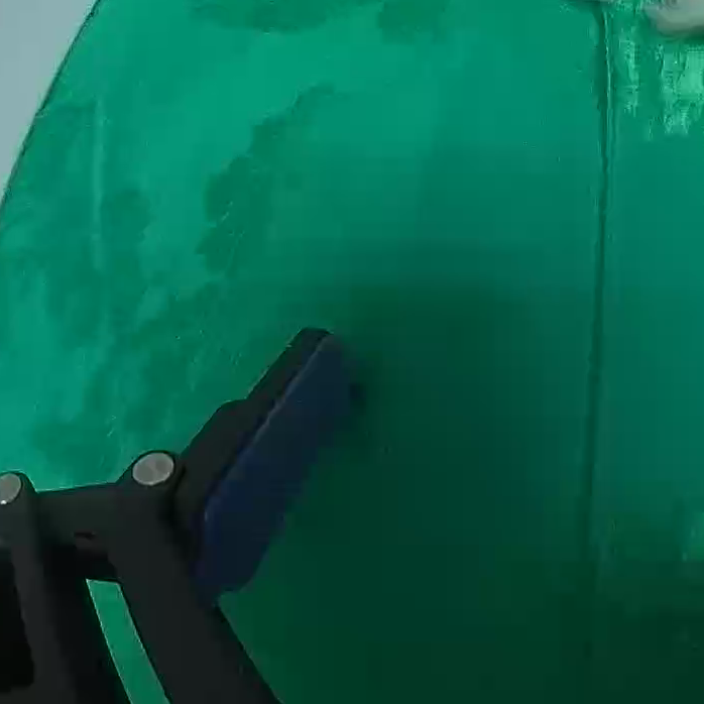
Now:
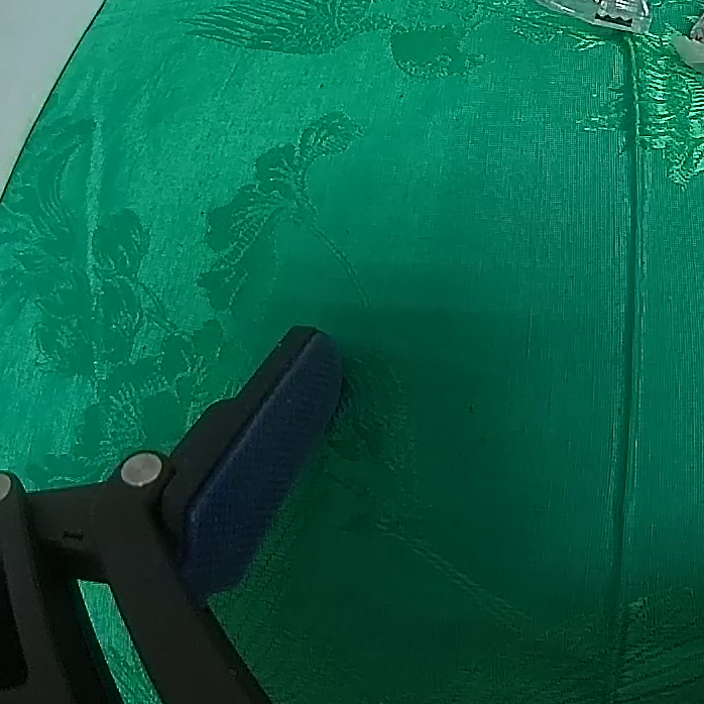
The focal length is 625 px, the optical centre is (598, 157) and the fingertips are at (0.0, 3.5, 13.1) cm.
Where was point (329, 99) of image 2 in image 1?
[319, 72]
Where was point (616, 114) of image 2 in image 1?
[589, 80]
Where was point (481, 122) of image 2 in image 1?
[461, 90]
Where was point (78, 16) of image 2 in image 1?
[79, 4]
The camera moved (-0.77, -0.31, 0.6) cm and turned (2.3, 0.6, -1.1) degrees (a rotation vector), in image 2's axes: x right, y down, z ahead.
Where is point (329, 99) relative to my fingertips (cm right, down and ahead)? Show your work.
Match in image 1: (319, 72)
Lens distortion: too large to triangulate
Depth by eye: about 15.6 cm
Right of the camera: about -7.2 cm
Down from the camera: about -1.6 cm
From the fingertips = (right, down, depth) - fingertips = (-7.2, -1.6, 15.6) - (0.0, 3.5, 13.1) = (-7.2, -5.1, 2.5) cm
Between the fingers? no
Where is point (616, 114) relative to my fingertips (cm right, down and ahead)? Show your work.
Match in image 1: (589, 80)
Lens distortion: small
Without the rotation = (589, 80) rotated by (-2.3, -0.6, 1.1) degrees = (584, 105)
Disparity in x = 584 - 616 = -32 px
Pixels from centre = 584 - 598 = -14 px
Depth = (focal length * move right - pixels from centre * move ahead) / disparity = (625 * (-0.77) - (-14) * 0.6) / (-32) = (-481.25 - (-8.4)) / (-32) = -472.85 / (-32) = 14.8 cm
Right of the camera = (x - centre x) * depth / focal length = (616 - 598) * 14.8 / 625 = 0.4 cm
Down from the camera = (y - centre y) * depth / focal length = (114 - 157) * 14.8 / 625 = -1.0 cm
From the fingertips = (right, down, depth) - fingertips = (0.4, -1.0, 14.8) - (0.0, 3.5, 13.1) = (0.4, -4.5, 1.7) cm
Between the fingers? no
